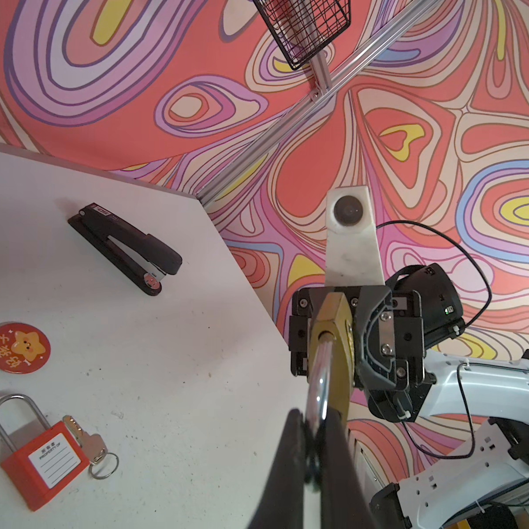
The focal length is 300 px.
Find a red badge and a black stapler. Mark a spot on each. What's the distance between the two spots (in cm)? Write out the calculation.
Red badge: at (19, 344), depth ≈ 28.3 cm
Black stapler: at (136, 252), depth ≈ 46.8 cm
Offset in the image plane ≈ 8.7 cm
Depth offset = 46.8 − 28.3 = 18.5 cm
Straight-line distance = √(offset in the image plane² + depth offset²) = √(8.7² + 18.5²) = 20.4 cm
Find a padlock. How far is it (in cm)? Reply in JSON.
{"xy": [45, 465], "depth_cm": 24.1}
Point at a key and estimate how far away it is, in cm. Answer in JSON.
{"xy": [92, 443], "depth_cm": 29.3}
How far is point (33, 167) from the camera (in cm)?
41.9
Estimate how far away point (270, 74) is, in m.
0.65
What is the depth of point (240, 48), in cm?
55.3
